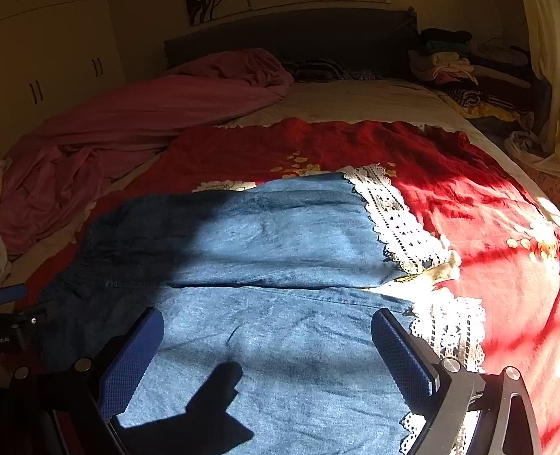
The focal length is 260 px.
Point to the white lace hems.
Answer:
(407, 224)

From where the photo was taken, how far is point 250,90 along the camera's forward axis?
0.869 m

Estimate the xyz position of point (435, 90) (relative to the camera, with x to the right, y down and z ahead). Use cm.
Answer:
(96.4, -85.1, 119.2)

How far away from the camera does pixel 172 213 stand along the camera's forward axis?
0.337m

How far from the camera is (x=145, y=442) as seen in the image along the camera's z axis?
12.4 centimetres

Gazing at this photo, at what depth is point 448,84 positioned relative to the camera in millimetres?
1109

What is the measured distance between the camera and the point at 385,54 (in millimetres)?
1459

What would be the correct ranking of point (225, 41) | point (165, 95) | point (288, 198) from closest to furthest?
1. point (288, 198)
2. point (165, 95)
3. point (225, 41)

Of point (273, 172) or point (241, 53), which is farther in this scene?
point (241, 53)

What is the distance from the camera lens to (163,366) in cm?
17.1

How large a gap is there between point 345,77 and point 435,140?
4.308ft

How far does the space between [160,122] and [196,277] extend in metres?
0.598

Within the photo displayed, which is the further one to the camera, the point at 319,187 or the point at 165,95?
the point at 165,95

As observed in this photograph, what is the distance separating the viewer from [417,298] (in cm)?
20.3

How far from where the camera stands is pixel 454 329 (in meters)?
0.161

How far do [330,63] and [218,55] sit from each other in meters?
0.852

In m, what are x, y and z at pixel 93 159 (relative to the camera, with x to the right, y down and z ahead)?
(-0.494, -0.189, 0.534)

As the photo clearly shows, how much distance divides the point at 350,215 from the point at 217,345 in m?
0.214
